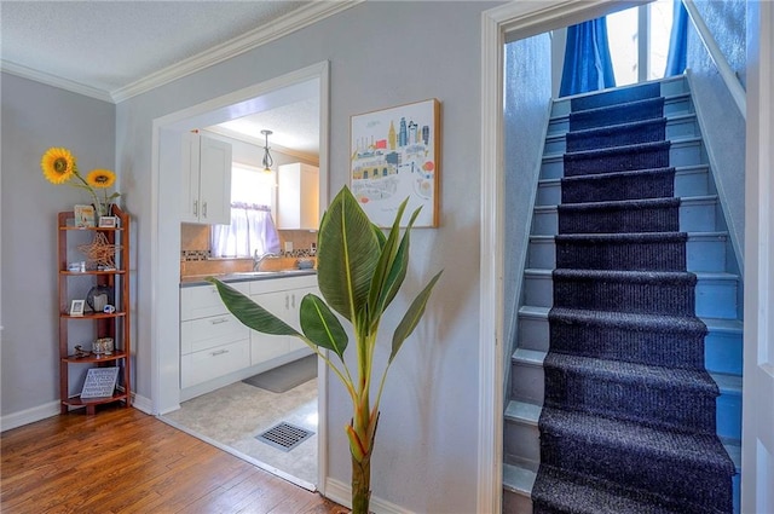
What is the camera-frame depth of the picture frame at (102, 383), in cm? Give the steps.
Edges: (83, 382), (117, 382)
Actual span across the line of sight: about 25.8 cm
Apparent span = 117 - 83 = 34 px
Focal length: about 360 px
Depth = focal length * actual span / apparent span = 360 * 25.8 / 34 = 273.2 cm
